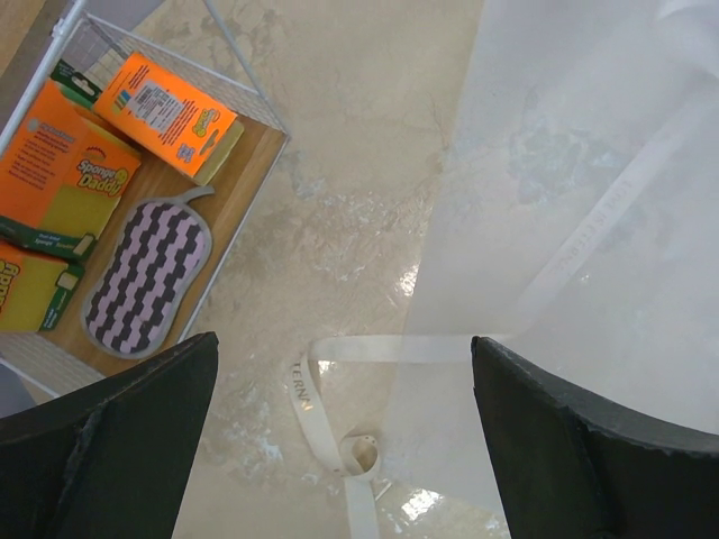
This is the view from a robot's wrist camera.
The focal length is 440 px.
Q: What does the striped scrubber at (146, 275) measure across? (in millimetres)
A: About 79 mm
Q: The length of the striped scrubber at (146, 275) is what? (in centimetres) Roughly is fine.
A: About 17 cm
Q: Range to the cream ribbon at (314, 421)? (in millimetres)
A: About 399 mm
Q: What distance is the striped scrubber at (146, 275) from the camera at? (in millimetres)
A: About 405 mm
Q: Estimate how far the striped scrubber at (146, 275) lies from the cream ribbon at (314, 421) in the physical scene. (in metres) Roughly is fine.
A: About 0.21 m
